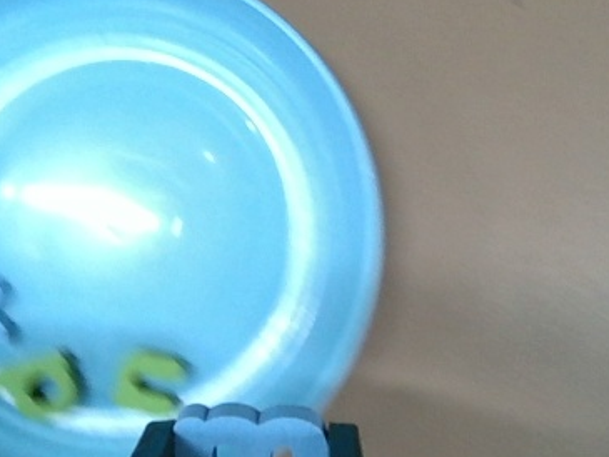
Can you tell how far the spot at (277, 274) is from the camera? In this image, the depth of the spot at (277, 274) is roughly 9.8 in.
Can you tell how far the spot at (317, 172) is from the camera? In this image, the depth of the spot at (317, 172) is roughly 9.5 in.
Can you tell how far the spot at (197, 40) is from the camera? In this image, the depth of the spot at (197, 40) is roughly 9.6 in.
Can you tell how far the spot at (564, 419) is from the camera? In this image, the depth of the spot at (564, 419) is roughly 10.0 in.
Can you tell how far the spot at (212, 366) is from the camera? In this image, the depth of the spot at (212, 366) is roughly 9.7 in.
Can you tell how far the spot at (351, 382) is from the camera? In this image, the depth of the spot at (351, 382) is roughly 10.0 in.
